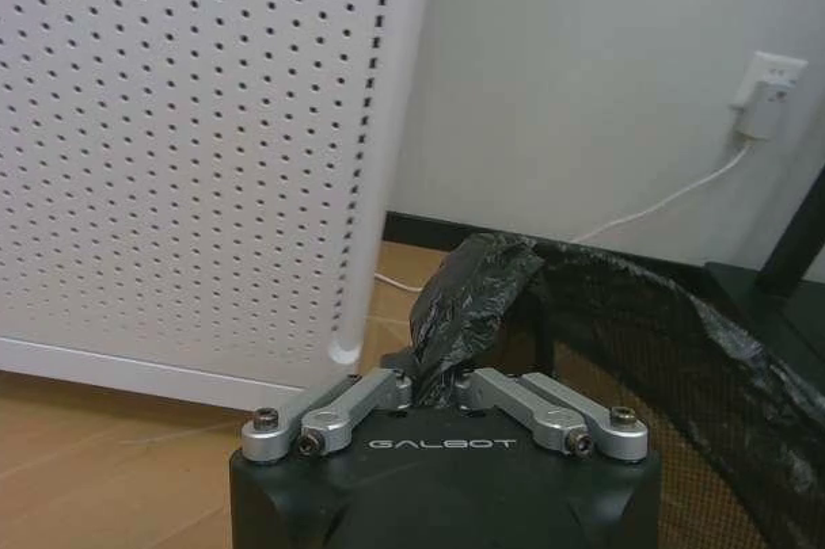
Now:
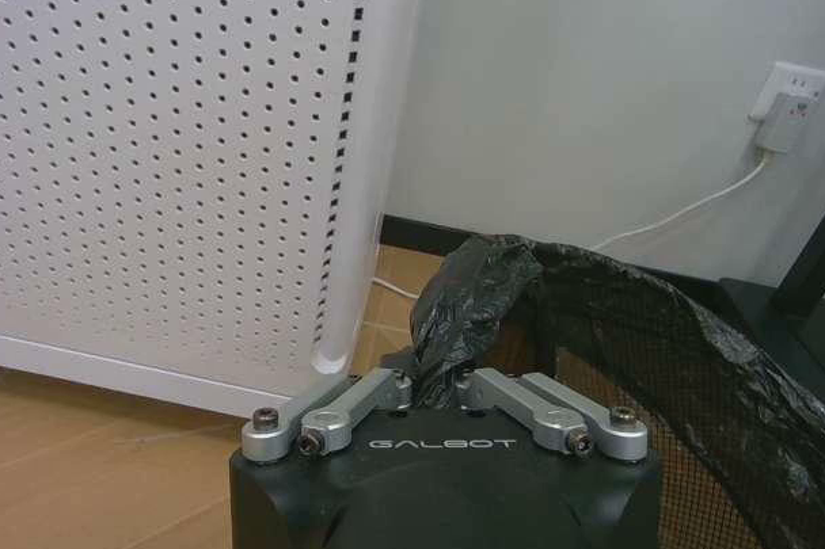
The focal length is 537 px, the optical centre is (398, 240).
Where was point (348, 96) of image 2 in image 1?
[370, 82]
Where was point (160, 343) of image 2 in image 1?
[172, 339]
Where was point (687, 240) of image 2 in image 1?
[673, 227]
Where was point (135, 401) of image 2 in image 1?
[140, 402]
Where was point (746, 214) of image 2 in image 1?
[729, 200]
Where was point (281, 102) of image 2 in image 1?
[303, 89]
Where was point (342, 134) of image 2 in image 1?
[364, 120]
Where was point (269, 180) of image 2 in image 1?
[289, 169]
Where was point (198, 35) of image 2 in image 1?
[220, 22]
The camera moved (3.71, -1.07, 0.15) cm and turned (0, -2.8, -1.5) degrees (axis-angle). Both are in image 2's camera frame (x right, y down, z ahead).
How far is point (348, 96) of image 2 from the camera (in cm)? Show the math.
In image 1: (370, 82)
Lens distortion: small
With the camera's turn undone = (370, 82) rotated by (0, 2.8, 1.5) degrees = (400, 82)
Disparity in x = 400 - 348 = 52 px
Pixels from centre = 400 - 398 = 2 px
Depth = (focal length × move right - pixels from centre × move ahead) / disparity = (537 × 3.71 - 2 × 0.15) / 52 = (1992.27 - 0.3) / 52 = 1991.97 / 52 = 38.3 cm
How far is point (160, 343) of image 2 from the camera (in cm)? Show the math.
In image 1: (172, 339)
Lens distortion: small
With the camera's turn undone = (172, 339) rotated by (0, 2.8, 1.5) degrees = (200, 332)
Disparity in x = 200 - 160 = 40 px
Pixels from centre = 200 - 398 = -198 px
Depth = (focal length × move right - pixels from centre × move ahead) / disparity = (537 × 3.71 - (-198) × 0.15) / 40 = (1992.27 - (-29.7)) / 40 = 2021.97 / 40 = 50.5 cm
